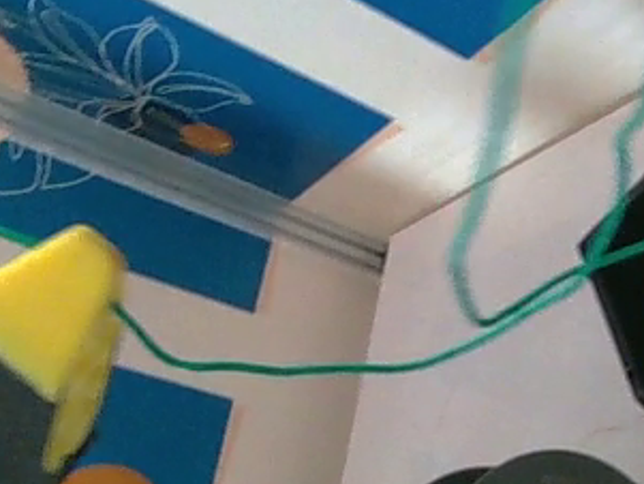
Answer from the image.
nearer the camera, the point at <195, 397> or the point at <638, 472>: point at <638, 472>
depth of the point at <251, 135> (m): 0.937
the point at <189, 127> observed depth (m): 0.947
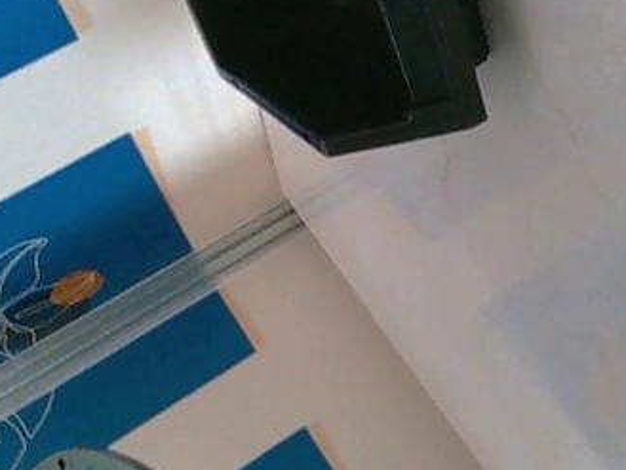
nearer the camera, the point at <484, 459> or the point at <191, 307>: point at <484, 459>
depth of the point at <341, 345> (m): 0.894
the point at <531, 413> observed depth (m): 0.515
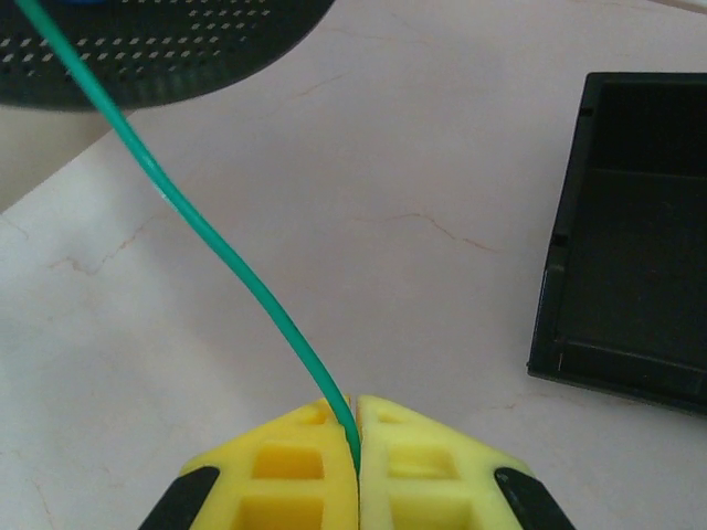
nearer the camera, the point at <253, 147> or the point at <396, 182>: point at <396, 182>
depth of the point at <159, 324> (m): 0.370
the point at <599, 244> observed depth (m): 0.288
